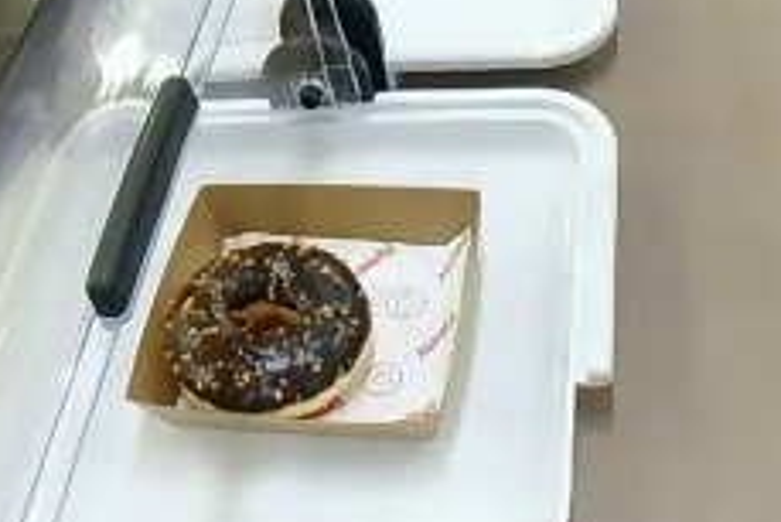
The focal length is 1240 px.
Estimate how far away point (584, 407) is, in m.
0.534
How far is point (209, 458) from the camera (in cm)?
53.2
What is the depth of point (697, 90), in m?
0.656
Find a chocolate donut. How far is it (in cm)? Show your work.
Location: (274, 325)
Opposite edges: (168, 329), (370, 329)
Apparent size = 370 - 168 = 202 px
Real size: about 9.0 cm
Depth = focal length * real size / apparent size = 1240 * 9.0 / 202 = 55.2 cm
